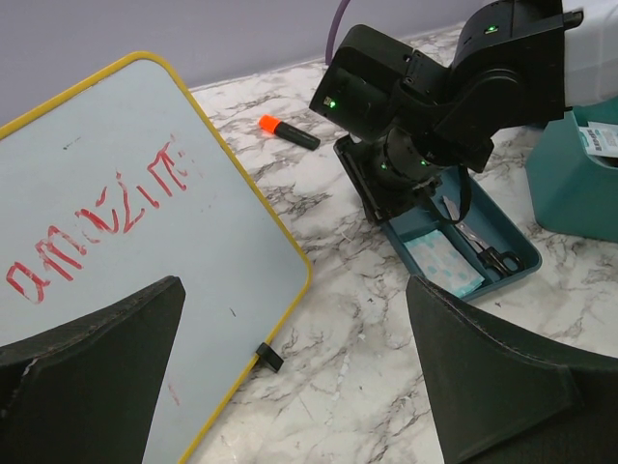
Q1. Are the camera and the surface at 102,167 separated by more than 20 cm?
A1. yes

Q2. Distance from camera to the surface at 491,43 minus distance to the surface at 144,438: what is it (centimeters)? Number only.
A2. 10.2

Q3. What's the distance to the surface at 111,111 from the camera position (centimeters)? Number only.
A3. 28.7

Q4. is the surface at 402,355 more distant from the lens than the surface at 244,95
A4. no

